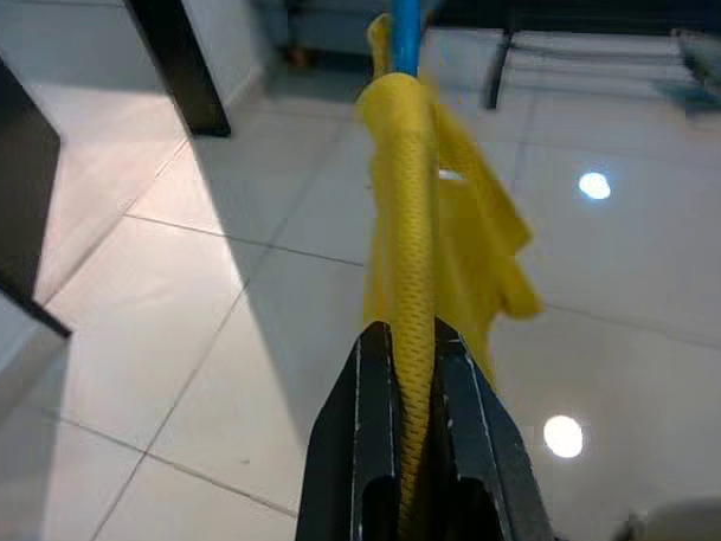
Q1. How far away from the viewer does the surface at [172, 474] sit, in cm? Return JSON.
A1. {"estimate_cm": 90.0}

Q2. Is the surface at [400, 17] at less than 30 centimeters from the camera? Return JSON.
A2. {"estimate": true}

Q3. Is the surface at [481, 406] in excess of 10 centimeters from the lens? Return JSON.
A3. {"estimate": false}

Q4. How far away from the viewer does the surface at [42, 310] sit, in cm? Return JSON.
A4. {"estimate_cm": 103.2}

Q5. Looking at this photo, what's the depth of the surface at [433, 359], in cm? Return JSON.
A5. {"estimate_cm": 8.0}

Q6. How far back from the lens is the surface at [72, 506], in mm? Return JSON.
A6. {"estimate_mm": 887}

